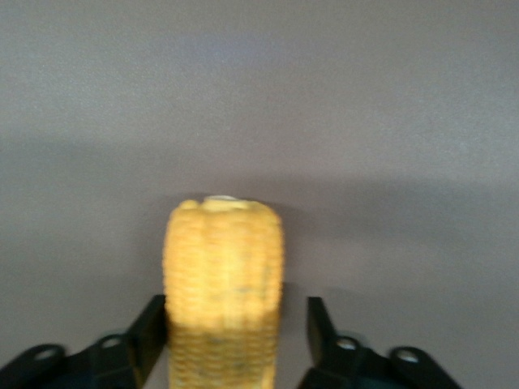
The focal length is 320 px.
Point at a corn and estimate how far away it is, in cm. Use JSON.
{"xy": [222, 262], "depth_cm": 11.8}
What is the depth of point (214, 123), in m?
0.15
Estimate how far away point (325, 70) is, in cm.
14.7
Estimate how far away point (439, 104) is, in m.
0.15
